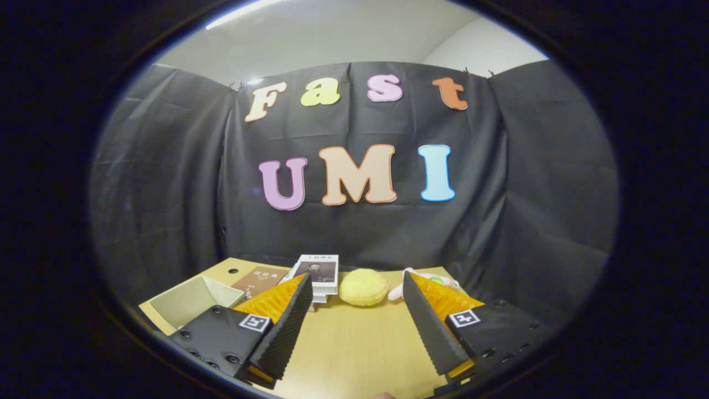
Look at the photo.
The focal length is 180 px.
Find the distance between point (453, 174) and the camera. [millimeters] 784 millimeters
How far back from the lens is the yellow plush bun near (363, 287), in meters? 0.507 meters
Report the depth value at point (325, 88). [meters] 0.815 meters
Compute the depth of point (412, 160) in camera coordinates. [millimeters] 813 millimeters
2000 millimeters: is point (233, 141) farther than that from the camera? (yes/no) no
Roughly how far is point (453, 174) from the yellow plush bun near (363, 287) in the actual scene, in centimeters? 70.4 centimeters
